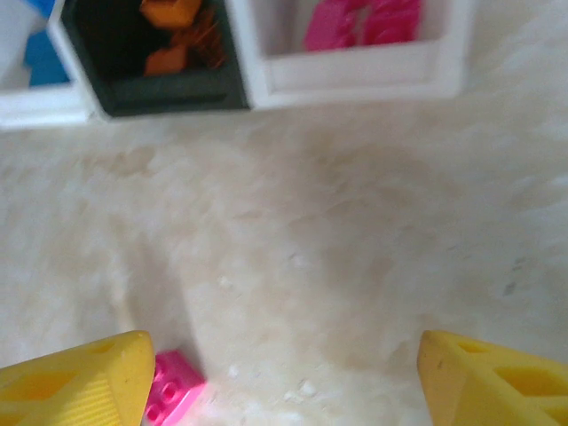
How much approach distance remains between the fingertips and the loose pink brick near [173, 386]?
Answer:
about 6.9 centimeters
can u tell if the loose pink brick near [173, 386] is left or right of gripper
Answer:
left
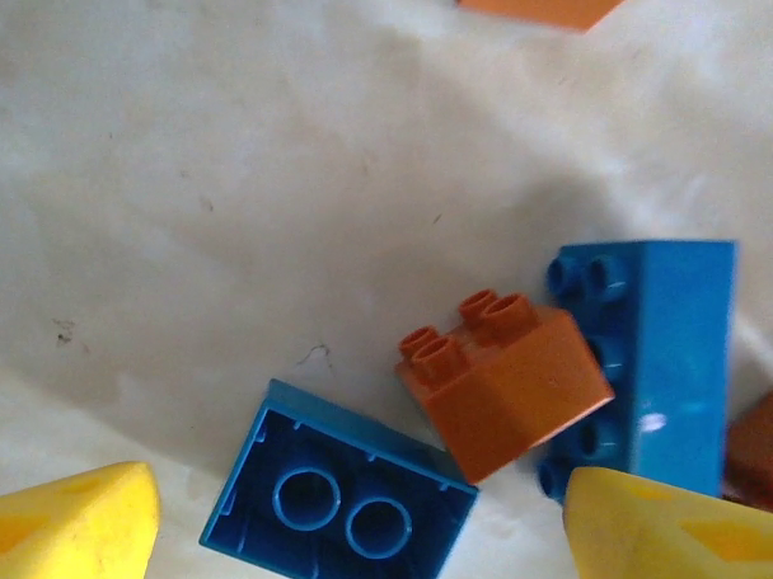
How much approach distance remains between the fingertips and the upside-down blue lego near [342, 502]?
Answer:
about 0.8 centimeters
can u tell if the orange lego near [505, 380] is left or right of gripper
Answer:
right
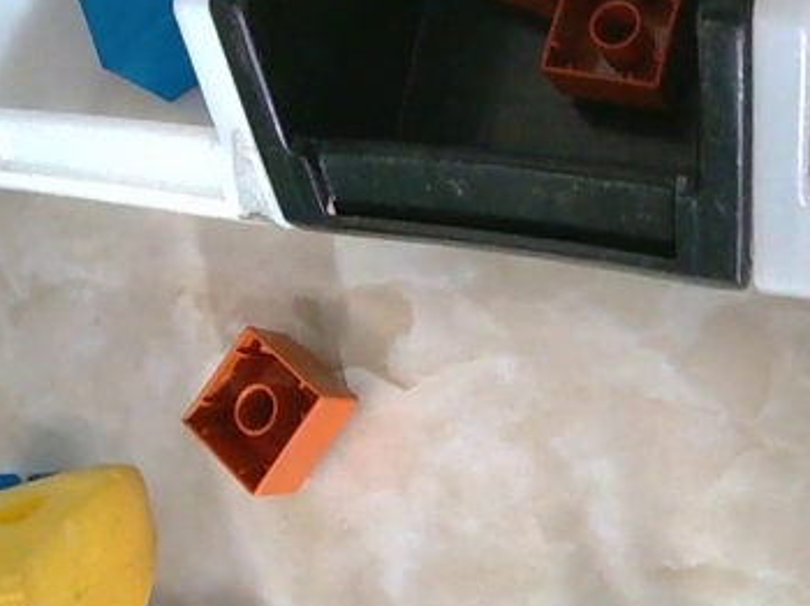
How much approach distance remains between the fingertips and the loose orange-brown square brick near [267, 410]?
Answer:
about 12.3 centimeters
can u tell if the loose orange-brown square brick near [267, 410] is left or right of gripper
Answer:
left
